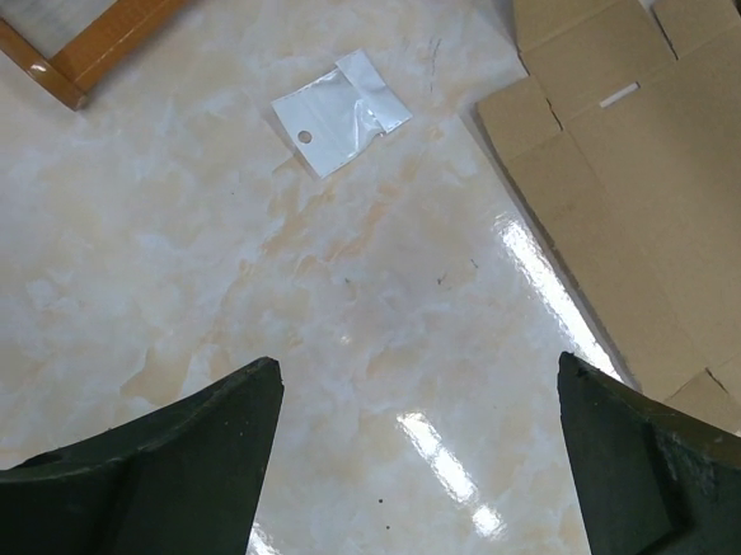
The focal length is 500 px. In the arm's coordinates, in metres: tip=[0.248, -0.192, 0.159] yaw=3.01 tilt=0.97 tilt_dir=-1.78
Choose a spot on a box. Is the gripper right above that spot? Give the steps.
Box: pixel (653, 139)
Where the gripper would land: (394, 362)
Offset right in the image ≈ 0.164 m
Offset up in the image ≈ 0.139 m
Image right, in the arm's axes = (cos(yaw), sin(yaw)) = (cos(3.01), sin(3.01)) = (-0.991, 0.131)
Image up, in the arm's axes = (-sin(yaw), cos(yaw)) = (-0.131, -0.991)
Move = offset right * image right + offset up * image up = 0.164 * (-0.991, 0.131) + 0.139 * (-0.131, -0.991) = (-0.181, -0.116) m
Goal = tip + move = (0.248, -0.192) + (-0.181, -0.116) = (0.067, -0.308) m
Distance to move = sqrt((-0.181)^2 + (-0.116)^2) = 0.215 m
Lined up (within 0.02 m)? 0.215 >= 0.02, so no
